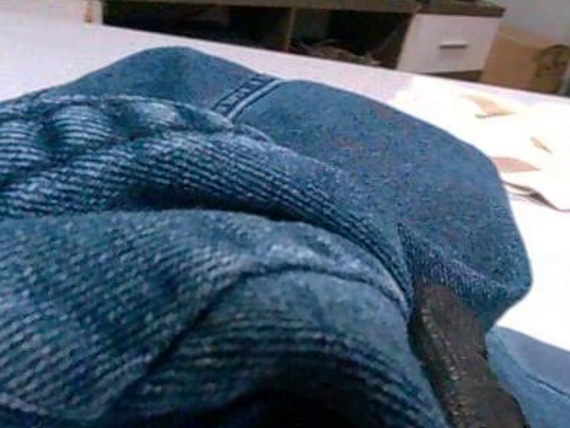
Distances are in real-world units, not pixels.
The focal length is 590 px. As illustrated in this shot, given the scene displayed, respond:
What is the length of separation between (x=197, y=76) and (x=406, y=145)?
0.05m

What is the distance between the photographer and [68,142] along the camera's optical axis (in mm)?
68

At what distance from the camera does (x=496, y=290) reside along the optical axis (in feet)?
0.35

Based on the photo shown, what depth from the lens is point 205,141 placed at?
68mm

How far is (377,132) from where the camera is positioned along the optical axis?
0.407 ft

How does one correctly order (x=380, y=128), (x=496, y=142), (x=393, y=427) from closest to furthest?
(x=393, y=427), (x=380, y=128), (x=496, y=142)

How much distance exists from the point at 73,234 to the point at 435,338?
4.3 cm

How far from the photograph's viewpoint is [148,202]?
0.07 m

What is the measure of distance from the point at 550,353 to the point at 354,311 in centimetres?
26.3

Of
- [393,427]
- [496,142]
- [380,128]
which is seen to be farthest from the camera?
[496,142]

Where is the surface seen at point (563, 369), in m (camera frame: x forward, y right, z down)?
(0.268, 0.133, 0.074)

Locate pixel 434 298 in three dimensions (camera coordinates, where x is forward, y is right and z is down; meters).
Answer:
(0.080, 0.021, 0.012)

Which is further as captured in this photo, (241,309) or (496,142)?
(496,142)

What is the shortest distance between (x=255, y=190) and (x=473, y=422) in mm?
35

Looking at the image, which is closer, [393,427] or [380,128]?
[393,427]

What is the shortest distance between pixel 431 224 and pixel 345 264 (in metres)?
0.05

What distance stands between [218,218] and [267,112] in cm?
6.7

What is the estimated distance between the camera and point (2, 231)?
6.0cm

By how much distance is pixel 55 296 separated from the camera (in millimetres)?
56

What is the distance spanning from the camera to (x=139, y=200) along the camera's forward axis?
2.61 inches

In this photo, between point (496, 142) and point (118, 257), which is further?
point (496, 142)

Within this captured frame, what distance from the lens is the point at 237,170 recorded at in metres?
0.07

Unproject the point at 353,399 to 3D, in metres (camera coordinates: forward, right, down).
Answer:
(0.054, 0.006, 0.018)
